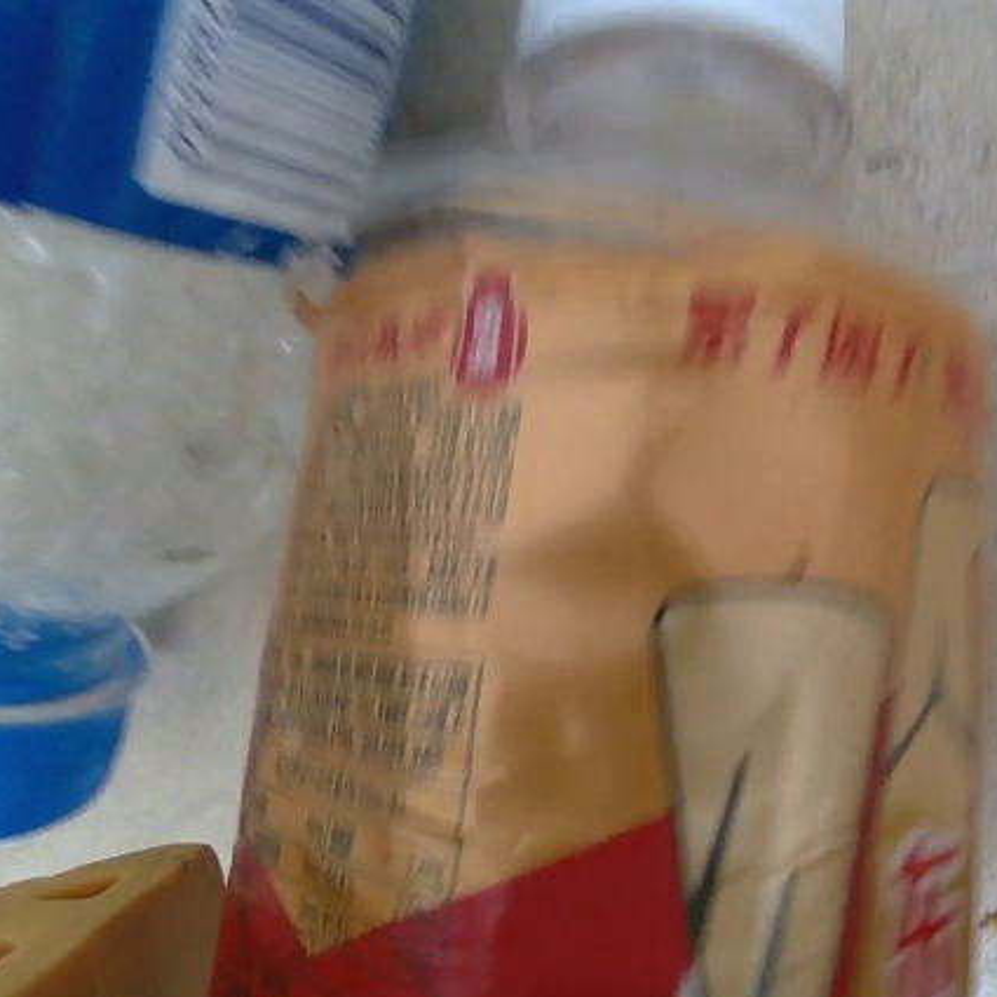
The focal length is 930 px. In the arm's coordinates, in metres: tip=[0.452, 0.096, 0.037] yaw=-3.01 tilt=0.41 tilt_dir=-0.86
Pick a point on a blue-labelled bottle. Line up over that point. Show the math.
Blue-labelled bottle: pixel (71, 353)
Going straight down, the gripper lands at: (632, 890)
Error right in the image ~ -0.043 m
Error up in the image ~ 0.053 m
Image right, in the arm's axes = (cos(yaw), sin(yaw)) = (cos(-3.01), sin(-3.01)) = (-0.991, -0.131)
Image up, in the arm's axes = (-sin(yaw), cos(yaw)) = (0.131, -0.991)
Move = error right * image right + error up * image up = -0.043 * (-0.991, -0.131) + 0.053 * (0.131, -0.991) = (0.050, -0.047) m
Goal = tip + move = (0.452, 0.096) + (0.050, -0.047) = (0.502, 0.049) m
Distance to move = sqrt(0.050**2 + (-0.047)**2) = 0.069 m
Lined up already (within 0.02 m)? 0.069 >= 0.02, so no
